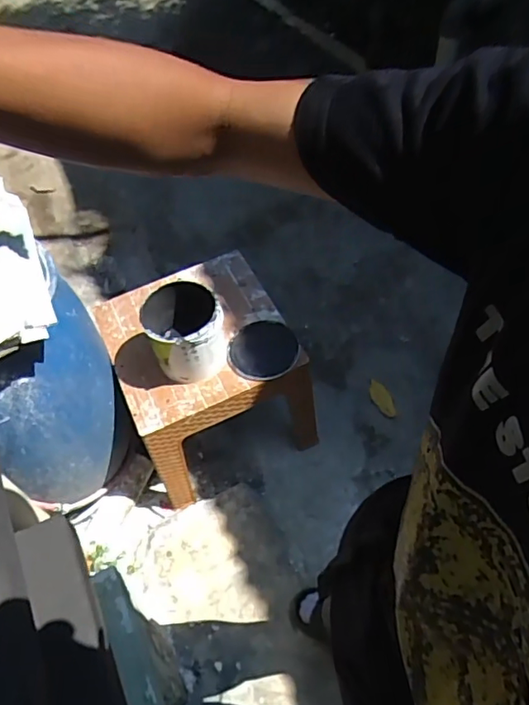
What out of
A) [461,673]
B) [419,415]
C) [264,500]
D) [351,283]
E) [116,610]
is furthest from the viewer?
[351,283]

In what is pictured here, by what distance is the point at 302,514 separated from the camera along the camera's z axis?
5.247 ft

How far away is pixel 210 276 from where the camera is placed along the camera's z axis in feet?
5.242

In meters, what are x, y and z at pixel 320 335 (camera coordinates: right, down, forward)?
(0.214, -0.065, 2.052)

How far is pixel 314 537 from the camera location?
1565 mm

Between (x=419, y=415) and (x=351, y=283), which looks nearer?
(x=419, y=415)

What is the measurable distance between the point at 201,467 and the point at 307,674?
0.648 m

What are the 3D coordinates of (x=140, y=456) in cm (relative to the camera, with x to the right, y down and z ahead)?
(-37.9, 31.6, 162.9)

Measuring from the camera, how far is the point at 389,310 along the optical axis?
205.6 cm

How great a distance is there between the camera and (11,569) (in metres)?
0.483

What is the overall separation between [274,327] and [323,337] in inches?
24.03

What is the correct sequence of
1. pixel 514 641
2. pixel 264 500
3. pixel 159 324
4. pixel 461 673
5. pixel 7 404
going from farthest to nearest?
pixel 264 500
pixel 159 324
pixel 7 404
pixel 461 673
pixel 514 641

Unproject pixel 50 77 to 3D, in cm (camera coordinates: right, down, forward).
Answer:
(-10.9, -14.0, 27.2)

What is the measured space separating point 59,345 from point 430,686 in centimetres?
96.6

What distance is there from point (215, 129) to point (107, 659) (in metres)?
0.657

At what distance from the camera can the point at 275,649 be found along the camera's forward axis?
1.381 metres

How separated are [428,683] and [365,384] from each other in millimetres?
1569

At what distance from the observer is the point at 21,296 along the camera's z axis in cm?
100.3

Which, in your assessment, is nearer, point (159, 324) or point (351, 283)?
point (159, 324)

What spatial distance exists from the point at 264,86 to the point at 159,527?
4.677 ft

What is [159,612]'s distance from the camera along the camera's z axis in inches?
56.03

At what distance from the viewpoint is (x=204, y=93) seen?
33.8cm

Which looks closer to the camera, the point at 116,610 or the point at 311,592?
the point at 116,610
